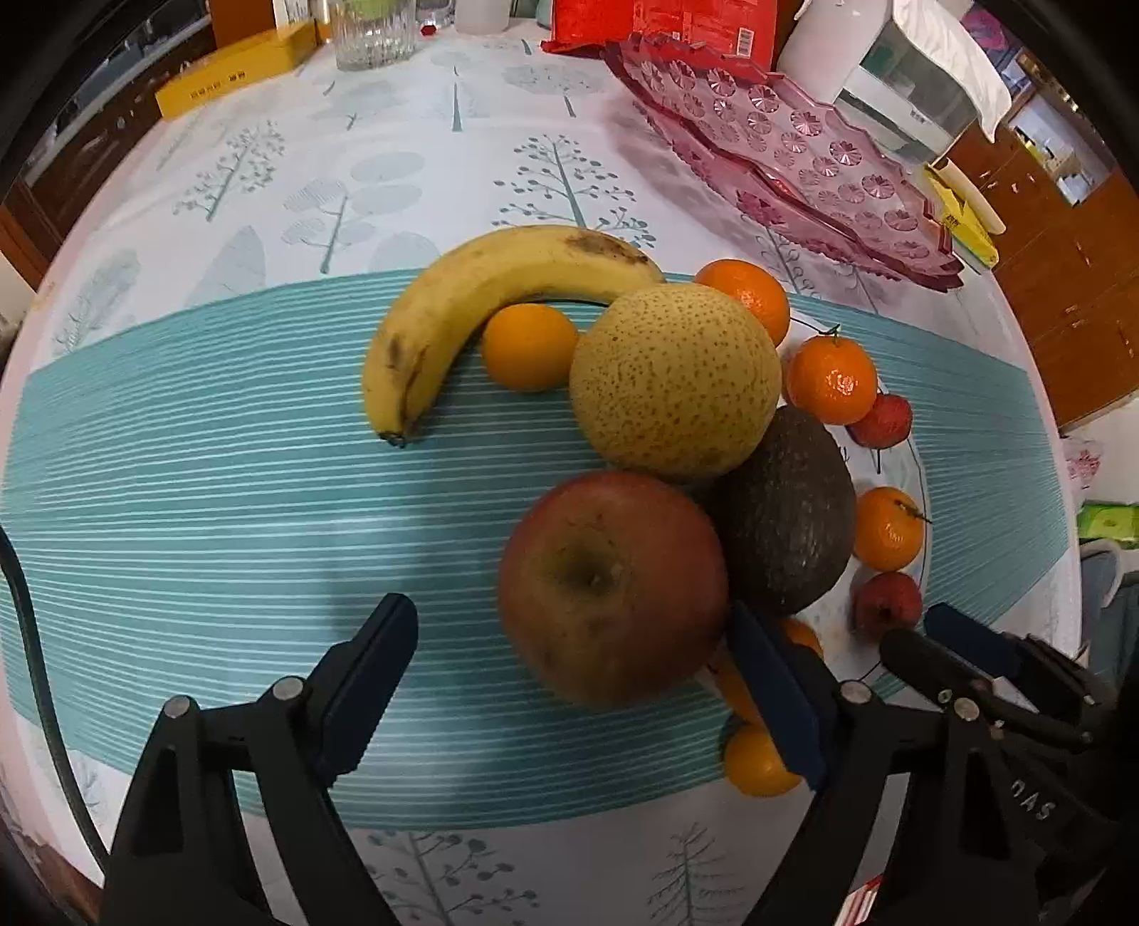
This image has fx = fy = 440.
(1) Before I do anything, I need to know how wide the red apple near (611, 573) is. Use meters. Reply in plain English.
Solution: About 0.060 m.
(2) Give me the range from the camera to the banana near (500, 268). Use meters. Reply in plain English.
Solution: Its depth is about 0.146 m.
